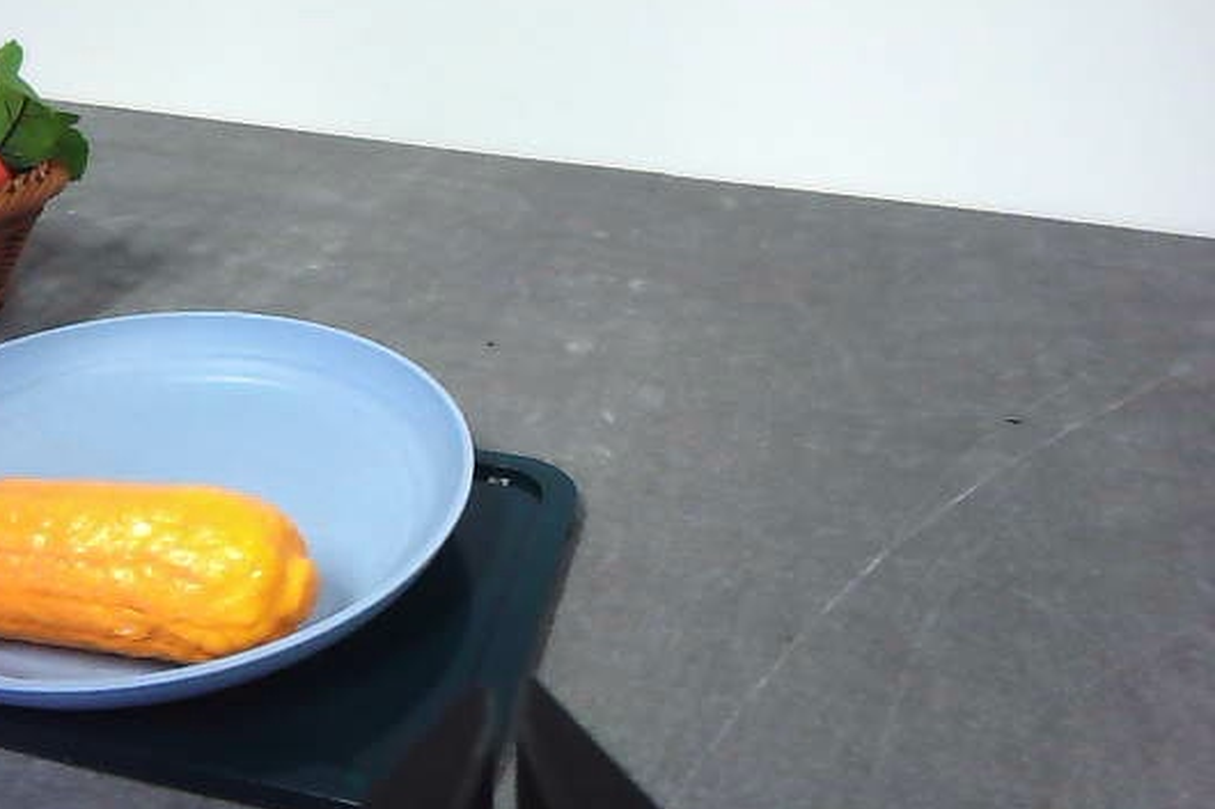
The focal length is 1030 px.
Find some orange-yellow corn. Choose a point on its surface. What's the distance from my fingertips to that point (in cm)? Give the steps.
Where the fingertips would meet: at (507, 712), depth ≈ 12.3 cm
Orange-yellow corn: at (67, 567), depth ≈ 26.3 cm
Forward = object depth − fingertip depth = 26.3 − 12.3 = 14.0 cm
Right of the fingertips ≈ -11.0 cm
Down from the fingertips ≈ -0.4 cm
Distance = √(forward² + right² + down²) = √(14.0² + (-11.0)² + (-0.4)²) = 17.8 cm
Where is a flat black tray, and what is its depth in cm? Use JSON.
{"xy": [436, 674], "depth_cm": 29.1}
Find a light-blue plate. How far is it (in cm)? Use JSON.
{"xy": [262, 411], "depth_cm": 39.0}
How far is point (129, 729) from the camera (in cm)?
26.6
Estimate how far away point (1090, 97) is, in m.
0.610
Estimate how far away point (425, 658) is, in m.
0.296
